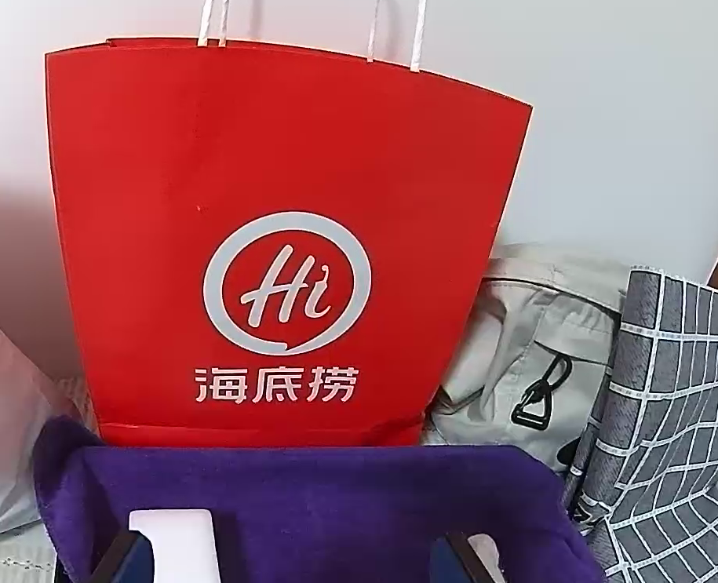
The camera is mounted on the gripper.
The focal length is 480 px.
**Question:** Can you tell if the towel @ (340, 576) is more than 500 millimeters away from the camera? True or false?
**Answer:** false

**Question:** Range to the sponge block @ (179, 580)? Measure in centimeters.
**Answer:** 20.0 centimeters

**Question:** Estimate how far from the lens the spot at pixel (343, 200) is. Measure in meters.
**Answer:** 0.226 meters

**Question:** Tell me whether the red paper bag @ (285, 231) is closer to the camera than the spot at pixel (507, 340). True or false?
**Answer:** true

